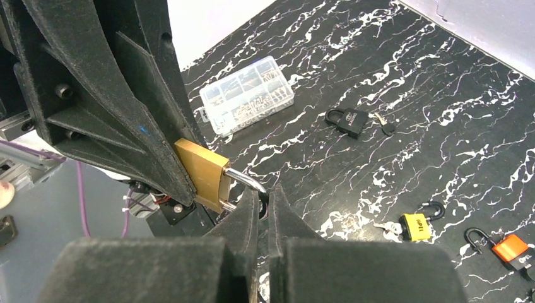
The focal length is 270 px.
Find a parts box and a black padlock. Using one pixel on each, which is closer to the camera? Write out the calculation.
Parts box: pixel (247, 95), depth: about 64.9 cm
Black padlock: pixel (350, 120), depth: about 58.3 cm
Compare the depths: 58.3 < 64.9
Answer: black padlock
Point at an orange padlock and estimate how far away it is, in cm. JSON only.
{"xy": [508, 247], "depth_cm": 44.7}
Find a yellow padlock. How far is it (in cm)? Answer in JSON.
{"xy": [413, 226], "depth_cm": 47.9}
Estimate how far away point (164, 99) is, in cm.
13.7
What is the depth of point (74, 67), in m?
0.099
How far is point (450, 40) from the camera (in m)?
0.633
